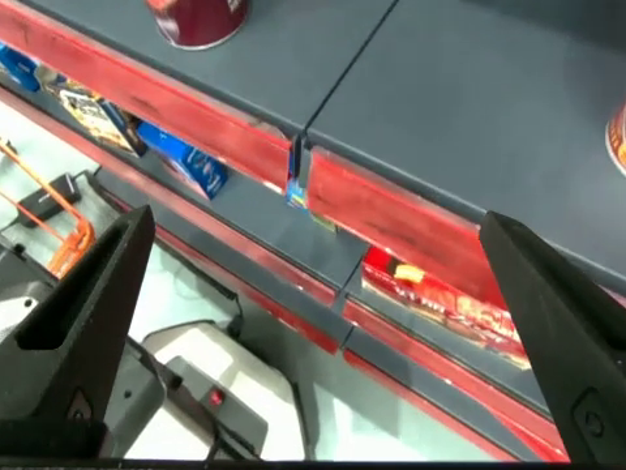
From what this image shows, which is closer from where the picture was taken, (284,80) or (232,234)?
(284,80)

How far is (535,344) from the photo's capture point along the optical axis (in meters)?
0.099

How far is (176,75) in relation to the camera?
285mm

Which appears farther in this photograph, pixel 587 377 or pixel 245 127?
pixel 245 127

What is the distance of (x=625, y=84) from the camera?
0.240 metres

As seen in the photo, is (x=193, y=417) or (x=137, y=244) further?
(x=193, y=417)

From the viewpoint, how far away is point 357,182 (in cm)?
24.3

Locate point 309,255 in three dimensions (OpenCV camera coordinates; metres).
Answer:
(-0.004, 0.031, 0.657)

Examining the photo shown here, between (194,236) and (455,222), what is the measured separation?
0.864 metres

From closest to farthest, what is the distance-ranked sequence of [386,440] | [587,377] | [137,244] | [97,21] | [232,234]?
[587,377] → [137,244] → [97,21] → [232,234] → [386,440]

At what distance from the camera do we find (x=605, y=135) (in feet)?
0.753

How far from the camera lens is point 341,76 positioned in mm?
265

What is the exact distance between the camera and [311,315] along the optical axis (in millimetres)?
879

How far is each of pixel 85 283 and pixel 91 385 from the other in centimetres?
2.2

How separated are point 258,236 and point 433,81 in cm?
45.7

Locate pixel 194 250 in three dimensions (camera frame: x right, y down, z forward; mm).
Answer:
(-280, 36, 1013)

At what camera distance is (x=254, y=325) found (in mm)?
1036

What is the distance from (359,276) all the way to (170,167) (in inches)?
13.69

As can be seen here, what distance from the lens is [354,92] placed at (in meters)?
0.259

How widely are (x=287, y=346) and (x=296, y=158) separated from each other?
80.7 cm

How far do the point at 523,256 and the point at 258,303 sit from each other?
0.924 metres

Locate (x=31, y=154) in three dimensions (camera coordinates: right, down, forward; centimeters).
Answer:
(-89.3, -25.6, 132.0)

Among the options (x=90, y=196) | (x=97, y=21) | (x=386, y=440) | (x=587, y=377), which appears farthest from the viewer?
(x=90, y=196)
